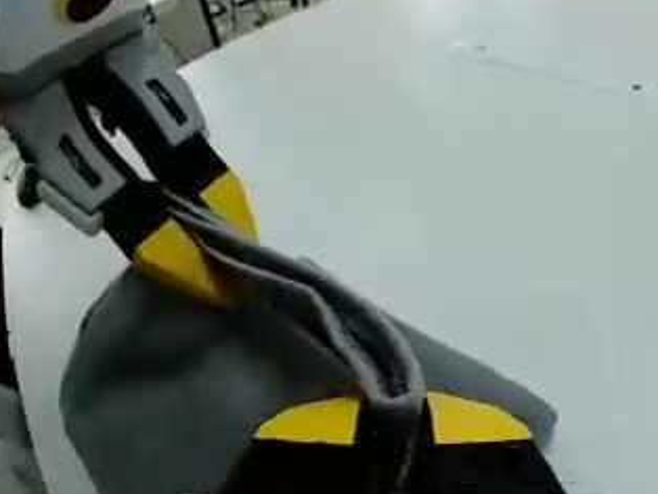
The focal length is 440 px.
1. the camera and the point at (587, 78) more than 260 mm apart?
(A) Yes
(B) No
(A)
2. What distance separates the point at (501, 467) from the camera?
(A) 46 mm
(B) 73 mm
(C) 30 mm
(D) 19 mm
(B)
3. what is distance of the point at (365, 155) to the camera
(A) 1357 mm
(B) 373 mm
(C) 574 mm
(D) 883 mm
(B)
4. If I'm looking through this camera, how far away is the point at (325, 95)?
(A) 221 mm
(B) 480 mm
(B)
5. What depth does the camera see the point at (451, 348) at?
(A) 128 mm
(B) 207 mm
(B)
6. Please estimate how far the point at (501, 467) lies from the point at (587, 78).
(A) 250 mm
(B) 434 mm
(B)
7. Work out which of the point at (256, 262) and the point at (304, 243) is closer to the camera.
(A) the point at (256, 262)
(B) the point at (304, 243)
(A)
